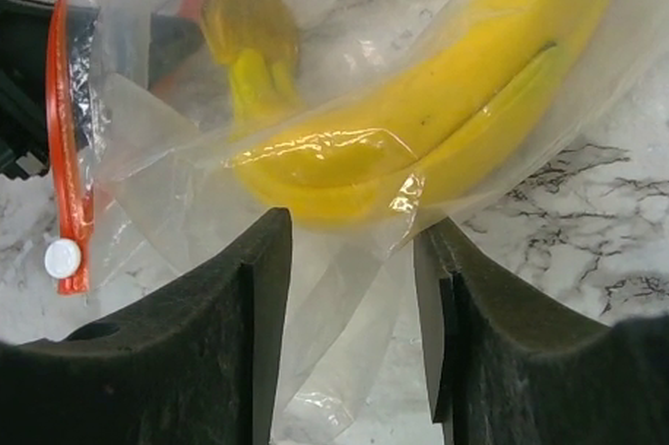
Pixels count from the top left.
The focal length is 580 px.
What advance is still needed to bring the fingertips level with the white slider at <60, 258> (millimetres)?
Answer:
28 millimetres
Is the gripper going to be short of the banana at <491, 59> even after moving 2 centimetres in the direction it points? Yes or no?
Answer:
Yes
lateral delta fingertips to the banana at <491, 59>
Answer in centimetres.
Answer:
Right 4 centimetres
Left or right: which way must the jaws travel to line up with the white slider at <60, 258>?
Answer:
Left
